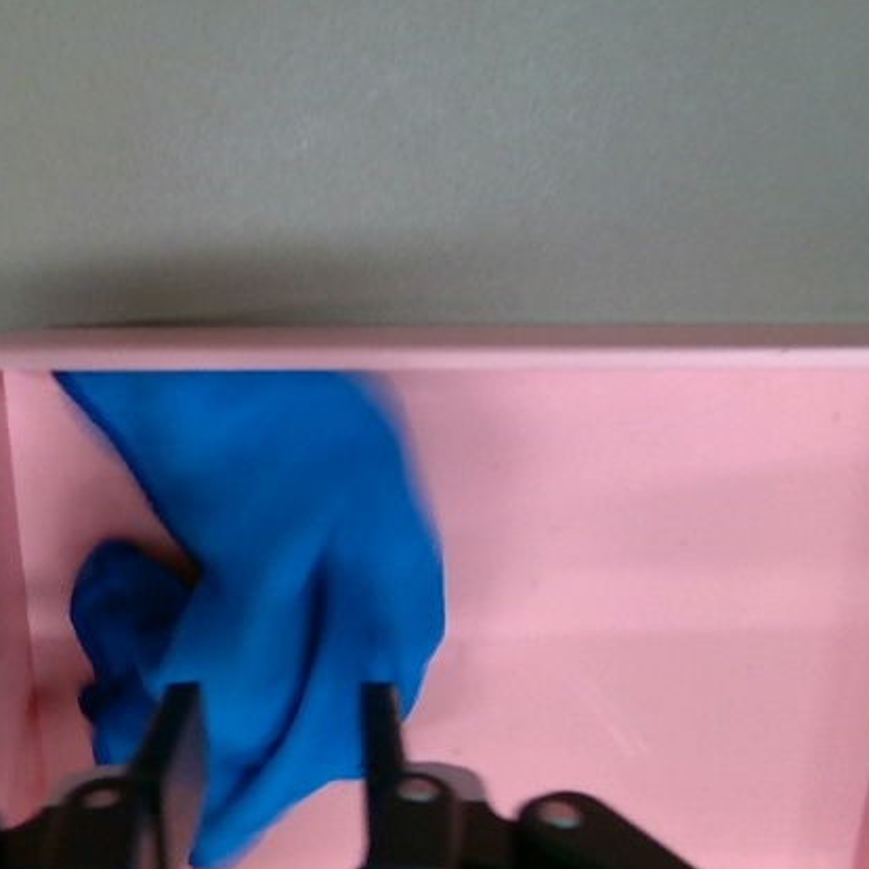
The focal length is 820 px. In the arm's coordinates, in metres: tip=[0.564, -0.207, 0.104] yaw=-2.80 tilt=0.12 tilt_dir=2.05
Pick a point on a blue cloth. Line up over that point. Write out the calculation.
Blue cloth: pixel (265, 597)
Going straight down, the gripper lands at: (286, 608)
Gap right in the image ≈ -0.006 m
Gap up in the image ≈ 0.002 m
Image right, in the arm's axes = (cos(yaw), sin(yaw)) = (cos(-2.80), sin(-2.80)) = (-0.942, -0.335)
Image up, in the arm's axes = (-sin(yaw), cos(yaw)) = (0.335, -0.942)
Move = gap right × image right + gap up × image up = -0.006 × (-0.942, -0.335) + 0.002 × (0.335, -0.942) = (0.006, 0.000) m
New position = tip + move = (0.564, -0.207) + (0.006, 0.000) = (0.570, -0.207) m
Distance to move = √(0.006² + 0.000²) = 0.006 m
Lined up before moving (within 0.02 m)? 0.006 < 0.02, so yes
